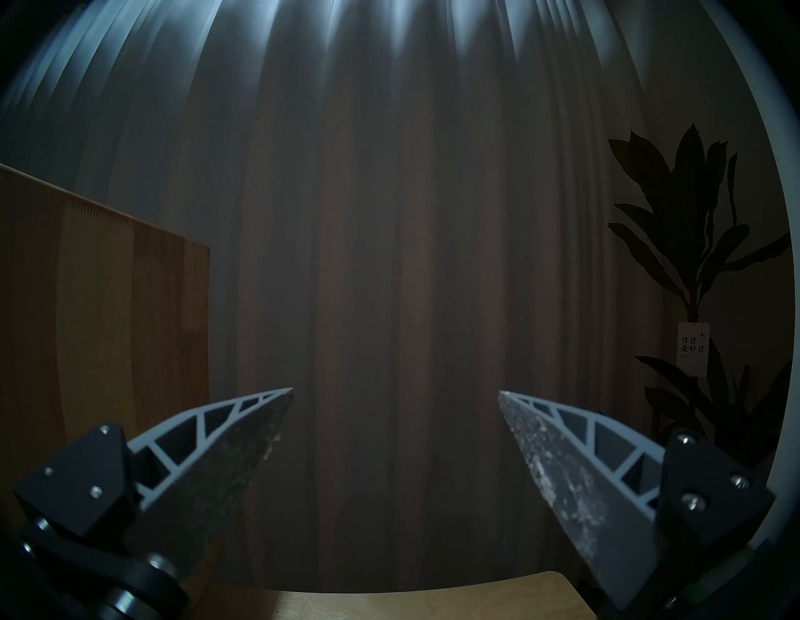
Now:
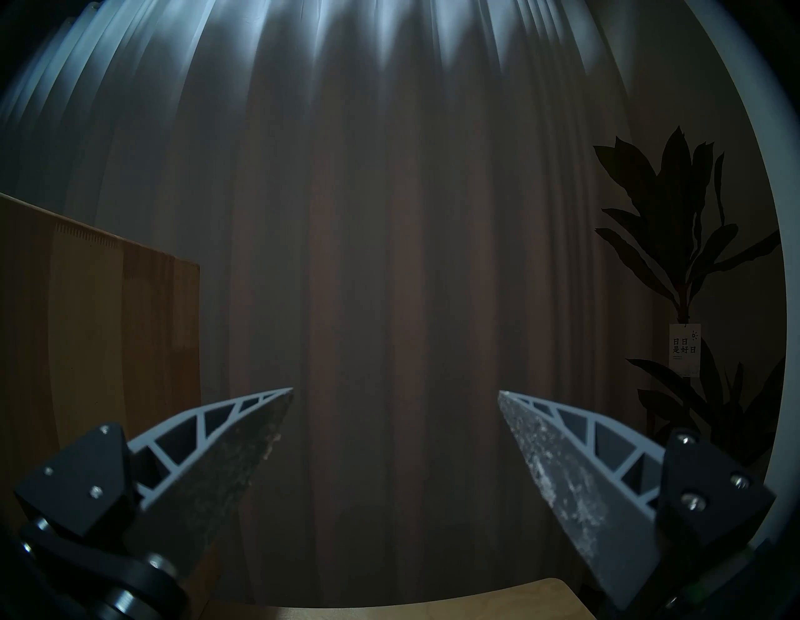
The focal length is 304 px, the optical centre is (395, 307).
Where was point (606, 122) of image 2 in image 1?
[621, 116]
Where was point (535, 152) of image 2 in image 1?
[549, 144]
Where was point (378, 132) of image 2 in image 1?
[391, 119]
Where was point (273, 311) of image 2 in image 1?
[281, 298]
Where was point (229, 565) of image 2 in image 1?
[231, 549]
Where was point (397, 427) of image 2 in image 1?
[401, 416]
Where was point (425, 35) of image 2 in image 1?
[439, 23]
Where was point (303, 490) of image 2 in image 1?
[307, 476]
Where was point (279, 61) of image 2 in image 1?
[292, 47]
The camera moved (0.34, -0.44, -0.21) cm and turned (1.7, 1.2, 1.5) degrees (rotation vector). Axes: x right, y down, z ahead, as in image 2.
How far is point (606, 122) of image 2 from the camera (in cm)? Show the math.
Same point in image 1: (621, 116)
Lens distortion: too large to triangulate
Depth by eye ≈ 95.7 cm
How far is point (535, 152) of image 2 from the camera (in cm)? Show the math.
Same point in image 1: (549, 144)
Lens distortion: too large to triangulate
Depth by eye ≈ 89.8 cm
